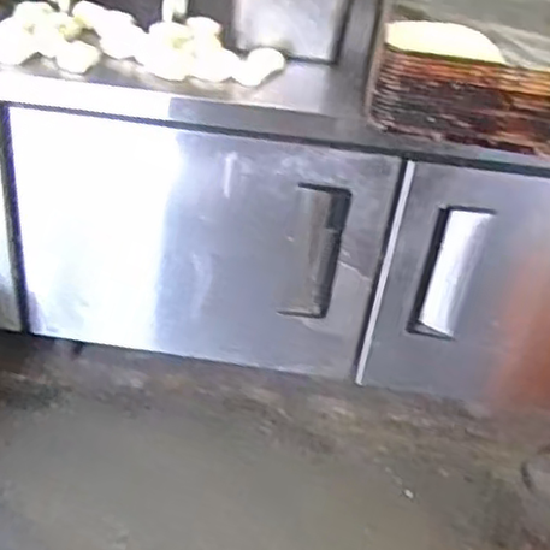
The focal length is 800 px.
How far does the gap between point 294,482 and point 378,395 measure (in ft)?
1.273

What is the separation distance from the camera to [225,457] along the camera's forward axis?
1.786m

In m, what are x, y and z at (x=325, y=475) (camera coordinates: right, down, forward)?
(0.111, 0.448, 1.791)

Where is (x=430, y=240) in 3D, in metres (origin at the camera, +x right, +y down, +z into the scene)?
(0.303, -0.068, 1.601)

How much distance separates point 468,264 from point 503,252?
0.233 ft

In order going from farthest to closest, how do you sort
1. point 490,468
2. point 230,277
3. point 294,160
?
point 490,468 → point 230,277 → point 294,160

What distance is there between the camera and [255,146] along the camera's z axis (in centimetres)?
150.8

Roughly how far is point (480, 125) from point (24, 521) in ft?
3.825

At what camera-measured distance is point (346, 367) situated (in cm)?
176.9

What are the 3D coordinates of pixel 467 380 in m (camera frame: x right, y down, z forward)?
(0.415, 0.230, 1.768)

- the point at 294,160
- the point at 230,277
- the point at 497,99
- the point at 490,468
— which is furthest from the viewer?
the point at 490,468

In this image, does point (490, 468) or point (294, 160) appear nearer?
point (294, 160)

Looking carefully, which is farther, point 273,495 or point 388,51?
point 273,495

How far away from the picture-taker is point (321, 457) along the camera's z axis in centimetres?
183.8

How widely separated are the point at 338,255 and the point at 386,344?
253 millimetres

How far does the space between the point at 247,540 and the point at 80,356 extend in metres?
0.682

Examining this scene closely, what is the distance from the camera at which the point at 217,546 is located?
1.593 meters

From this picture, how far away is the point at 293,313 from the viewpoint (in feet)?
5.605

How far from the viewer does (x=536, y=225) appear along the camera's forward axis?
5.137 feet

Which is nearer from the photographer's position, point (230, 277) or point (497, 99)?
point (497, 99)

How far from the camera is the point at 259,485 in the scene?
1.734 m

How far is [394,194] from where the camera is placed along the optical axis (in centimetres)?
152.6

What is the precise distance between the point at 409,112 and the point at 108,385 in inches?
40.14
